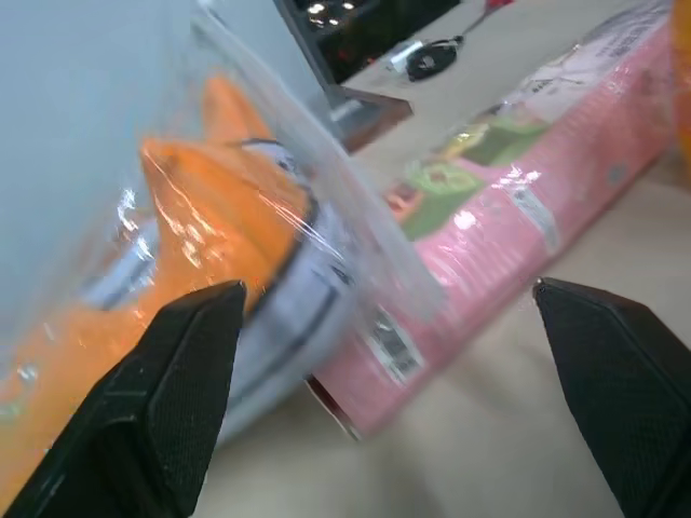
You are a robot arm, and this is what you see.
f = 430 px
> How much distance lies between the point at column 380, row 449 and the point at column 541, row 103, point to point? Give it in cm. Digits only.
16.8
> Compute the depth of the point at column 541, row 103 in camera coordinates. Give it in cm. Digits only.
19.7
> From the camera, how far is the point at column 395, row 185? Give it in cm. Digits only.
21.6
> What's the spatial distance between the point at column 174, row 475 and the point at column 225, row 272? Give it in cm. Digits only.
7.2
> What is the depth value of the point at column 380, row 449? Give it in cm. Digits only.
15.5
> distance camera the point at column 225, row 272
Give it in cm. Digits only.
13.0
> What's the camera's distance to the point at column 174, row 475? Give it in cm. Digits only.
6.5
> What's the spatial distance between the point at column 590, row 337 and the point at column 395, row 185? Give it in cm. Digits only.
14.8
